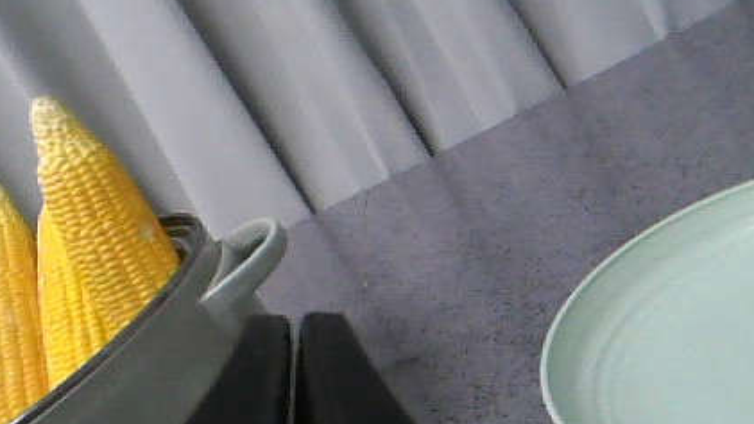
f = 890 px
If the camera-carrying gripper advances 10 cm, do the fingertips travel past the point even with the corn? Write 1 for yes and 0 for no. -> 0
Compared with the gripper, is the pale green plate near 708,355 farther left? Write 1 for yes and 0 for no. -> 0
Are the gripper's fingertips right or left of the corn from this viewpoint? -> right
